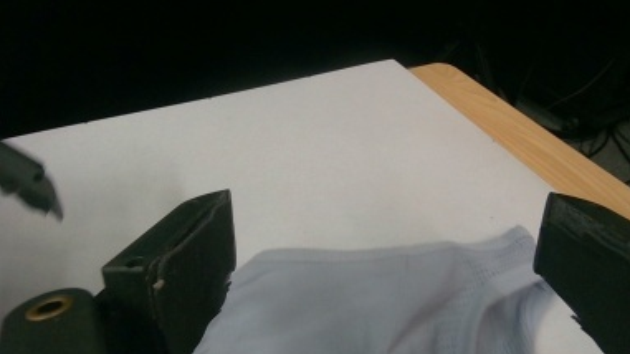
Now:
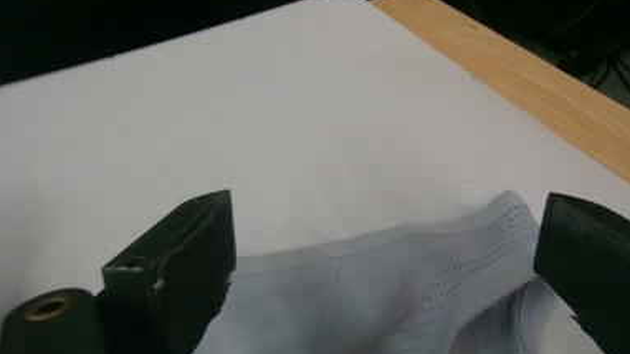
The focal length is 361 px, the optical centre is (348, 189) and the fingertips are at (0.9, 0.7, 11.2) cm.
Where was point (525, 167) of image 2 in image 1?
[531, 211]
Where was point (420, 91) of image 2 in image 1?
[451, 148]
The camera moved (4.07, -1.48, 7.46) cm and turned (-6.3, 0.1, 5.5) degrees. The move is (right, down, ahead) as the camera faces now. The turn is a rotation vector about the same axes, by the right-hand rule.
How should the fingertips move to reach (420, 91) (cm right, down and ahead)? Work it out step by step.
Same point in image 1: (451, 148)
Lens distortion: small
Corrected for the turn = (451, 148) rotated by (6.3, -0.1, -5.5) degrees = (446, 97)
Parallax in x = 446 − 420 = 26 px
Pixels from centre = 446 − 348 = 98 px
Depth = (focal length × move right − pixels from centre × move ahead) / parallax = (361 × 4.07 − 98 × 7.46) / 26 = (1469.27 − 731.08) / 26 = 738.19 / 26 = 28.4 cm
Right of the camera = (x − centre x) × depth / focal length = (420 − 348) × 28.4 / 361 = 5.7 cm
Down from the camera = (y − centre y) × depth / focal length = (91 − 189) × 28.4 / 361 = -7.7 cm
Offset = (right, down, depth) − fingertips = (5.7, -7.7, 28.4) − (0.9, 0.7, 11.2) = (4.8, -8.4, 17.2) cm
Would closing now pinch that exact spot? no
